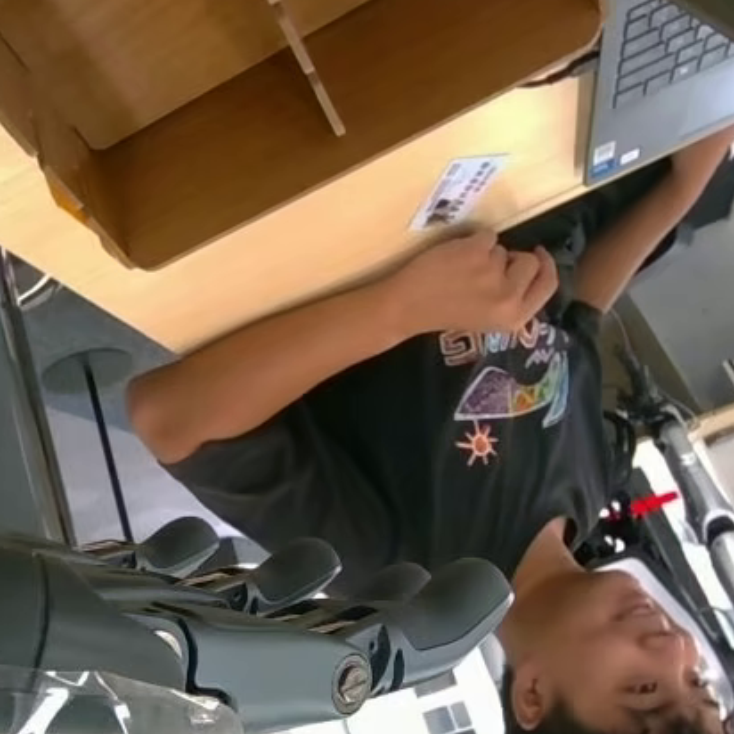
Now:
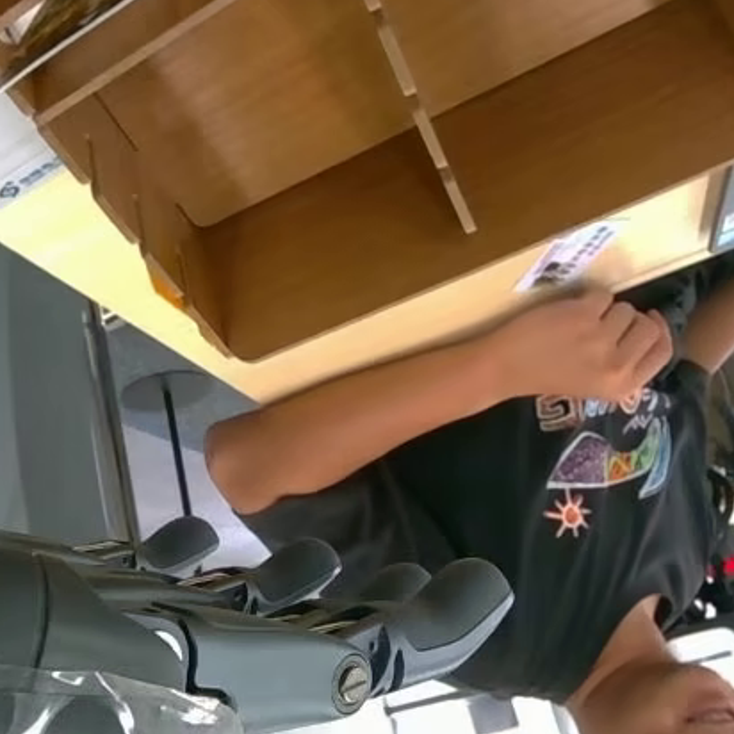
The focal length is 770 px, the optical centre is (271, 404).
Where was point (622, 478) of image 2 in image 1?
[526, 409]
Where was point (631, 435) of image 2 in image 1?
[533, 369]
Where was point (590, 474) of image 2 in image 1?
[496, 406]
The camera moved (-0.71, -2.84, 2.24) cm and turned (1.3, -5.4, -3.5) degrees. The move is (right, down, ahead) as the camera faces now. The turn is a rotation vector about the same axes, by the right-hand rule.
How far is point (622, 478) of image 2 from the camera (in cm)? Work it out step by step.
In image 1: (526, 409)
Lens distortion: small
Corrected for the turn = (526, 409) rotated by (-1.3, 5.4, 3.5) degrees = (608, 445)
Shift in y = 445 - 478 = -33 px
Pixels from centre = 445 - 404 = 41 px
Depth = (focal length * move down - pixels from centre * move ahead) / shift = (770 * (-2.84) - 41 * 2.24) / (-33) = (-2186.8 - 91.84) / (-33) = -2278.64 / (-33) = 69.0 cm
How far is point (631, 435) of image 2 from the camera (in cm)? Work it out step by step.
In image 1: (533, 369)
Lens distortion: small
Corrected for the turn = (533, 369) rotated by (-1.3, 5.4, 3.5) degrees = (618, 404)
Shift in y = 404 - 435 = -31 px
Pixels from centre = 404 - 404 = 0 px
Depth = (focal length * move down - pixels from centre * move ahead) / shift = (770 * (-2.84) - 0 * 2.24) / (-31) = (-2186.8 - 0) / (-31) = -2186.8 / (-31) = 70.5 cm
